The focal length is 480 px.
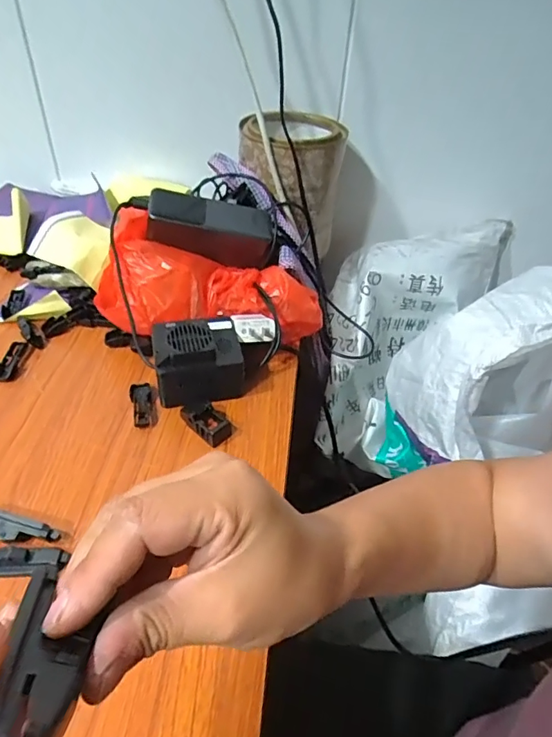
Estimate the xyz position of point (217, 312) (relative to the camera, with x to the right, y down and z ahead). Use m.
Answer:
(-0.060, -0.058, 0.495)

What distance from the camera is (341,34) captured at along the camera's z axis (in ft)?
1.711

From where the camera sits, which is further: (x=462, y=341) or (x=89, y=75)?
(x=89, y=75)

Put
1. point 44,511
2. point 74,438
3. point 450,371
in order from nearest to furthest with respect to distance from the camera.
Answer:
point 44,511, point 74,438, point 450,371

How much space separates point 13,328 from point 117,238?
0.144 m

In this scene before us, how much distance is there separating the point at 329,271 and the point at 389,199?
154 mm

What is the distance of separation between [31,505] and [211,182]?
1.389ft

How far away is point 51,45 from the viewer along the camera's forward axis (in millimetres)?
646

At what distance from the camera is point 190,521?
15.7 centimetres

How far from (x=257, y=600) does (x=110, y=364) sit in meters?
0.359

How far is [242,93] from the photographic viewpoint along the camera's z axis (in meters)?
0.550

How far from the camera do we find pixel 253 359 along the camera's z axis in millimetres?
469

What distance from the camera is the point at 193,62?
22.04 inches

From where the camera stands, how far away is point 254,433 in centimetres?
41.8

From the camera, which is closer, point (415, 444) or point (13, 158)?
point (415, 444)

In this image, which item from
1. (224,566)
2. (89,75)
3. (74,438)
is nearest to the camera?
(224,566)

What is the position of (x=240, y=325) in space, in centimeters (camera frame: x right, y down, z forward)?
(-3.4, -4.1, 45.9)

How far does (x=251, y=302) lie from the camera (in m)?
0.498

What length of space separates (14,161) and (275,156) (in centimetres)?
43.7

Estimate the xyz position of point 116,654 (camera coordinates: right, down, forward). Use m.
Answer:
(-0.049, 0.087, 0.148)

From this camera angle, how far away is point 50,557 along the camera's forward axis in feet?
1.067

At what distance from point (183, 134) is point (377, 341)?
41.0cm

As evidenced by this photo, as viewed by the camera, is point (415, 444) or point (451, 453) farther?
point (415, 444)
